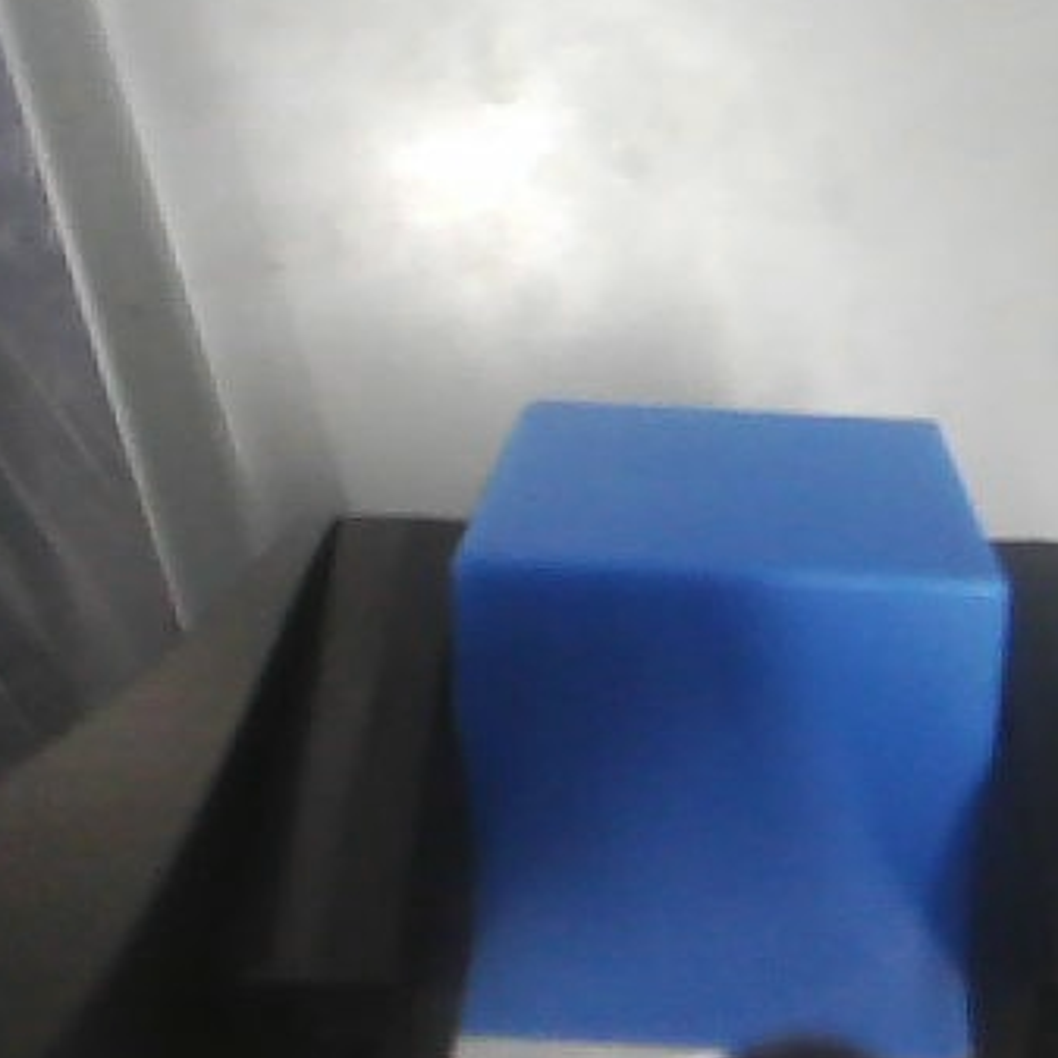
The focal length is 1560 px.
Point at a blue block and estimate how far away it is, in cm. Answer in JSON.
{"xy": [729, 616], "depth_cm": 9.4}
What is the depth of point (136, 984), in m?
0.07
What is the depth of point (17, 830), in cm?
7.5
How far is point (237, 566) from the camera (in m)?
0.21
